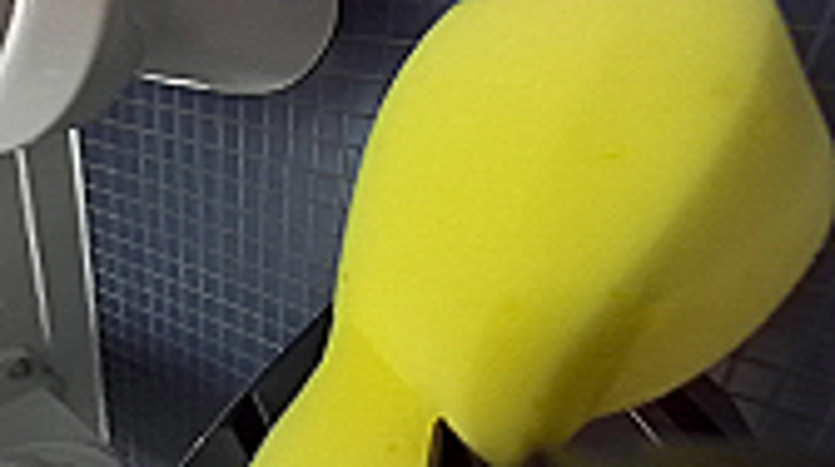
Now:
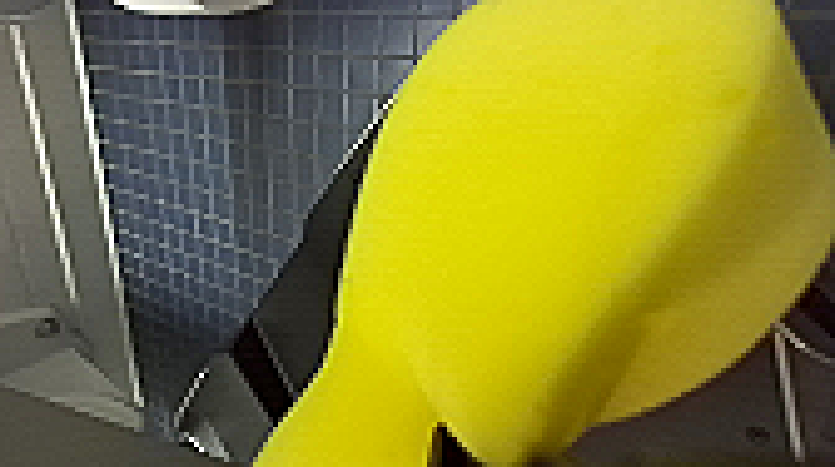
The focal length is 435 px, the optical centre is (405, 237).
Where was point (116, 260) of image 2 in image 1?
[93, 299]
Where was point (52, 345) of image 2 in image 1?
[25, 386]
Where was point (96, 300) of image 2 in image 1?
[70, 338]
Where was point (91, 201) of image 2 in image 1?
[72, 241]
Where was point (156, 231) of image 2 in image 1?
[138, 275]
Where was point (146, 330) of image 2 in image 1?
[120, 369]
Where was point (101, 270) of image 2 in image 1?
[77, 308]
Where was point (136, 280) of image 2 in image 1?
[112, 320]
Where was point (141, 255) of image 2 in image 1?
[118, 296]
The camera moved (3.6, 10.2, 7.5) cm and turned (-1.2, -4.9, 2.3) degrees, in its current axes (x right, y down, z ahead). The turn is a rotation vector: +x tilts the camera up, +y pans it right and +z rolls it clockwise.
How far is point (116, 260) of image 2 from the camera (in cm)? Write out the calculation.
Match in image 1: (93, 299)
Lens distortion: small
With the camera's turn undone = (93, 299) rotated by (1.2, 4.9, -2.3) degrees = (149, 298)
Shift in y = 298 − 260 = 38 px
Pixels from centre = 298 − 237 = 61 px
Depth = (focal length × move down − pixels from centre × move ahead) ÷ shift = (435 × 10.2 − 61 × 7.5) ÷ 38 = (4437 − 457.5) ÷ 38 = 3979.5 ÷ 38 = 104.7 cm
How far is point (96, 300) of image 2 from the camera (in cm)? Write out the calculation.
Match in image 1: (70, 338)
Lens distortion: small
With the camera's turn undone = (70, 338) rotated by (1.2, 4.9, -2.3) degrees = (131, 335)
Shift in x = 131 − 96 = 35 px
Pixels from centre = 131 − 405 = -274 px
Depth = (focal length × move right − pixels from centre × move ahead) ÷ shift = (435 × 3.6 − (-274) × 7.5) ÷ 35 = (1566 − (-2055)) ÷ 35 = 3621 ÷ 35 = 103.5 cm
